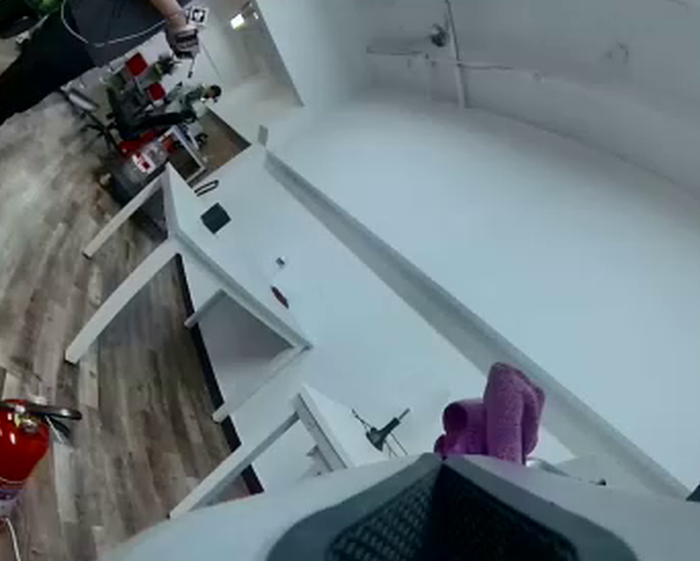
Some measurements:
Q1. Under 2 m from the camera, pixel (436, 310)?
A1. Yes.

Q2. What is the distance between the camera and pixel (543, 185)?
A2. Maybe 1.64 m.

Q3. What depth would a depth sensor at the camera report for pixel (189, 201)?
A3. Its depth is about 1.56 m.

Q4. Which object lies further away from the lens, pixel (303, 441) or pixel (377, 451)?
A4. Pixel (303, 441), I'd say.

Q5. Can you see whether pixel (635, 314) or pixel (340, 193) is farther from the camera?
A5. It would be pixel (340, 193).

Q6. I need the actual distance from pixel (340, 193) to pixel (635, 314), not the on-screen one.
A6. It's about 2.03 m.

